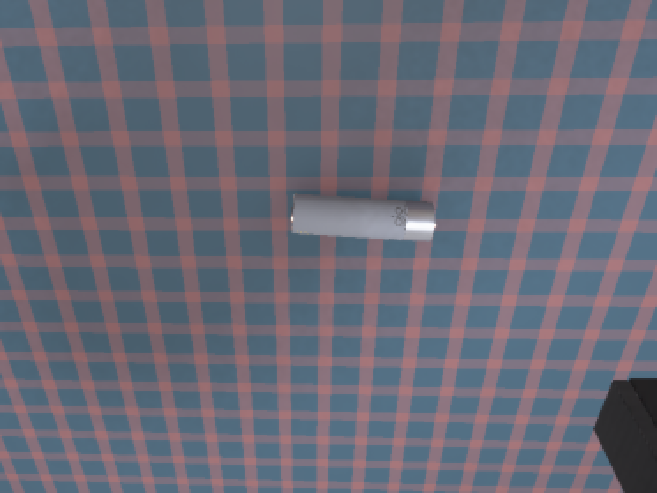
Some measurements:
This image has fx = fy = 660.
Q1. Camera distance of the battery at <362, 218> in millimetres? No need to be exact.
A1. 231 mm

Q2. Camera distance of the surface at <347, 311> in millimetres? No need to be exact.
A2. 275 mm

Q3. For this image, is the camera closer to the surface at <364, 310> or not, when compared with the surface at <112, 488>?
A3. yes

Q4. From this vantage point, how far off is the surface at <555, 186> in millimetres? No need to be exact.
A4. 240 mm

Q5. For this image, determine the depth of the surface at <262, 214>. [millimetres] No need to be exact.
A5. 245 mm

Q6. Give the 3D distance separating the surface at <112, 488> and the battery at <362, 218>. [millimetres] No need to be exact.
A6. 224 mm

